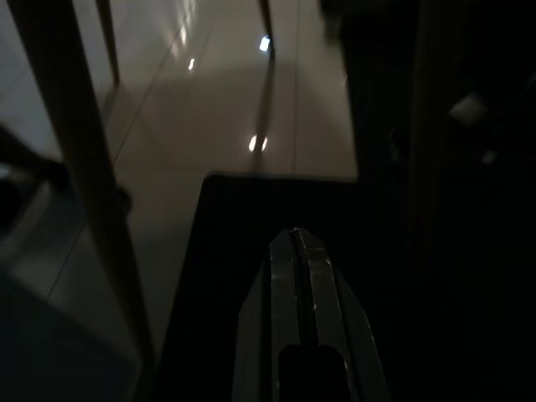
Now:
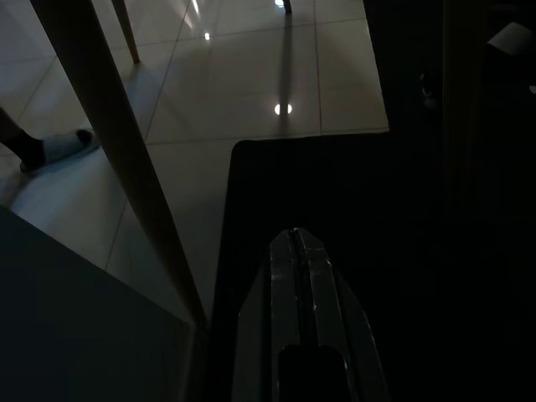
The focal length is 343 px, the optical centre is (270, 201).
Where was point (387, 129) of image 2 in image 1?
[356, 179]
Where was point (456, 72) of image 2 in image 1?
[424, 137]
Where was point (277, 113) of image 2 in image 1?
[251, 150]
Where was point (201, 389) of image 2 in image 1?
out of view
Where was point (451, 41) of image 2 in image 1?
[422, 109]
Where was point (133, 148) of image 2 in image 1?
[101, 175]
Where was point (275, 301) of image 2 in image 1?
on the gripper
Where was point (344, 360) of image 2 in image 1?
on the gripper
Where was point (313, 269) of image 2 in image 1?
on the gripper
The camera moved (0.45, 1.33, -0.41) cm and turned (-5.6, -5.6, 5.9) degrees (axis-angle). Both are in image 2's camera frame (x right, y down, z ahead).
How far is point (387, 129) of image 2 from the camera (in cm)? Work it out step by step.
Same point in image 1: (356, 179)
Lens distortion: small
With the camera's turn undone = (356, 179) rotated by (5.6, 5.6, -5.9) degrees = (389, 133)
Parallax in y = 133 − 129 = 4 px, too small to triangulate
Depth ≈ 100.3 cm
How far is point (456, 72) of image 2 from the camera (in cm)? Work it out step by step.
Same point in image 1: (424, 137)
Lens distortion: small
With the camera's turn undone = (424, 137) rotated by (5.6, 5.6, -5.9) degrees = (461, 79)
Parallax in y = 79 − 72 = 7 px, too small to triangulate
Depth ≈ 52.2 cm
